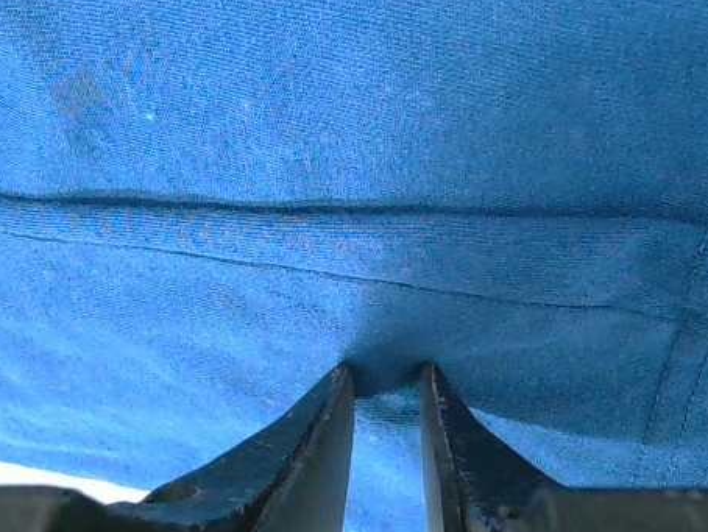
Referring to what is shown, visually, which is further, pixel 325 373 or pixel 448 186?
pixel 325 373

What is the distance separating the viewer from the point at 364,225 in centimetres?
11.8

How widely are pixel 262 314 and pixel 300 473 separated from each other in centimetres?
6.0

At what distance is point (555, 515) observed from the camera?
33 millimetres

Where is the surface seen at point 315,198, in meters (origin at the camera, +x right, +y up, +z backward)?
(-0.007, 0.013, -0.122)

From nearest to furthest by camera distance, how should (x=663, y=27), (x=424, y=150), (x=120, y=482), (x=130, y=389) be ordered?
1. (x=663, y=27)
2. (x=424, y=150)
3. (x=130, y=389)
4. (x=120, y=482)

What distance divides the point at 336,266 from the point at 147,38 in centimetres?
5.2

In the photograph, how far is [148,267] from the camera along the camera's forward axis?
147mm

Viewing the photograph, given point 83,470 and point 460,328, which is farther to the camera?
point 83,470

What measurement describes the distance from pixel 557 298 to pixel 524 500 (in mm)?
53

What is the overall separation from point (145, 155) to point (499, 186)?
0.071m

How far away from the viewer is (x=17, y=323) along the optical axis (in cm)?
17.7

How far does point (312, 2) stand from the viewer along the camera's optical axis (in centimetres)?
9.7

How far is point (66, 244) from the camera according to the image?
0.151 metres

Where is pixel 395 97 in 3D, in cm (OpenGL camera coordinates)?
(0.7, 2.8, -10.3)

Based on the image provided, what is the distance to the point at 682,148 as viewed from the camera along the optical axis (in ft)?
0.305

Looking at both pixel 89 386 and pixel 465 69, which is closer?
pixel 465 69

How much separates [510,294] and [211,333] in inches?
3.01

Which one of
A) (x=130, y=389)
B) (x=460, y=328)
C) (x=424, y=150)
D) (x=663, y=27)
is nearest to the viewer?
(x=663, y=27)

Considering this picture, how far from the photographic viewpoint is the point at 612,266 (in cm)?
10.5

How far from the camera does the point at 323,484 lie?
0.364 ft

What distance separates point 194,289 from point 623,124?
0.099m

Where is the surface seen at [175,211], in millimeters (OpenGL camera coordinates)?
(-37, 11, -133)
